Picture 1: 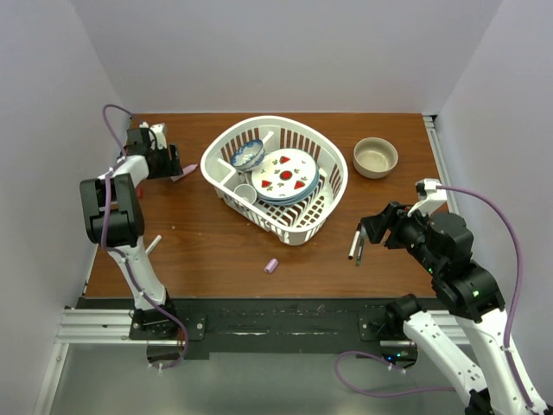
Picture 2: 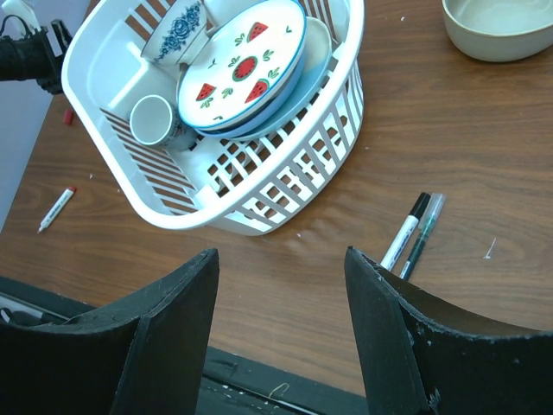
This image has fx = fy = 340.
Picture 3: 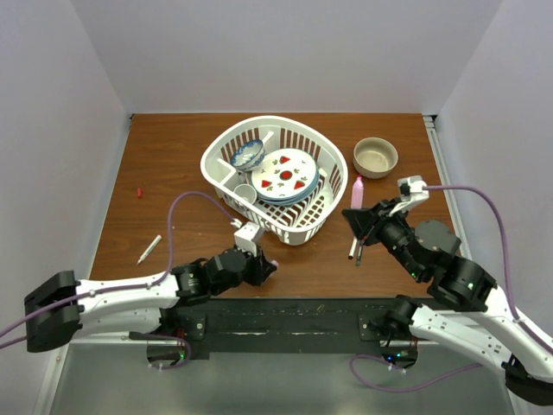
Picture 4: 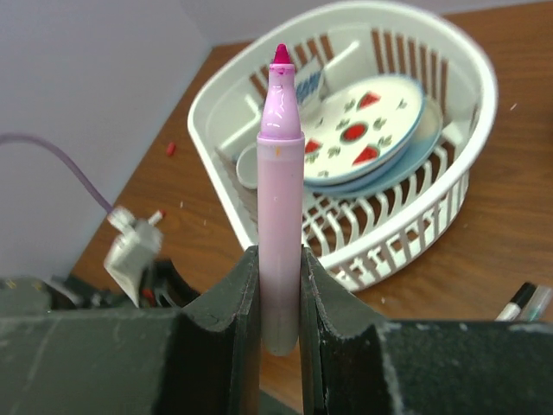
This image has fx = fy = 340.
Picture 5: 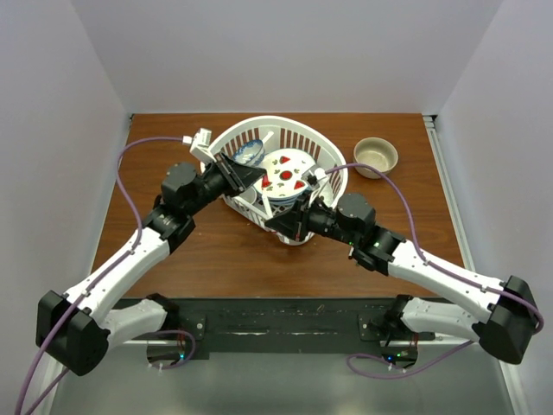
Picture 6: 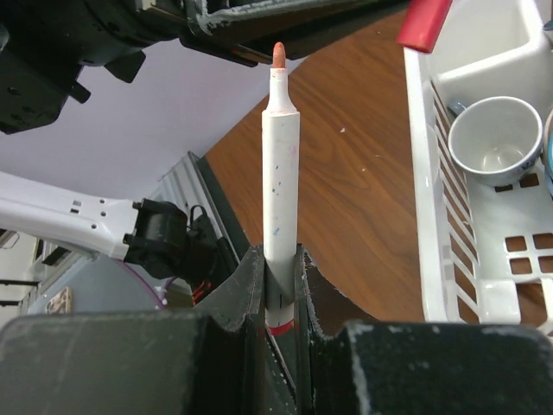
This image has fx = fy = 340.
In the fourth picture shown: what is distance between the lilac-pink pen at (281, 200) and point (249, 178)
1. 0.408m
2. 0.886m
1
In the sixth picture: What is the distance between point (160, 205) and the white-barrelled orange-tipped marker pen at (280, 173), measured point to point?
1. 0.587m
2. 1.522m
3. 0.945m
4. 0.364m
4
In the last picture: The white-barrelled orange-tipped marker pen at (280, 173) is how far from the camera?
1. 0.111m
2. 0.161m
1
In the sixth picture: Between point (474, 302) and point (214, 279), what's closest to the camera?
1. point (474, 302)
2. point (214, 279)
1
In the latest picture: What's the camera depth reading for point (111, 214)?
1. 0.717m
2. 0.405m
2
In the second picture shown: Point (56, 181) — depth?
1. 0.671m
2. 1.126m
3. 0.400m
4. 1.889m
1
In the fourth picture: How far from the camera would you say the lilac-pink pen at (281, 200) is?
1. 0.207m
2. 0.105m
2
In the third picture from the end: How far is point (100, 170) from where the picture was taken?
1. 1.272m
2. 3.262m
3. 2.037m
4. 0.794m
4
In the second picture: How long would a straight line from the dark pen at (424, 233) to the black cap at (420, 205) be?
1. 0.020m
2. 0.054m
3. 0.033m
3
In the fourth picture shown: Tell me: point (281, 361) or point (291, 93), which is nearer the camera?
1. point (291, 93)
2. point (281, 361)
1
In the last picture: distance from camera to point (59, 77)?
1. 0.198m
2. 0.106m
1
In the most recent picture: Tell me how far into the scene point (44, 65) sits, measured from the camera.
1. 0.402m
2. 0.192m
2
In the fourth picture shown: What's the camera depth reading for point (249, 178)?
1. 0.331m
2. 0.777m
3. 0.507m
3
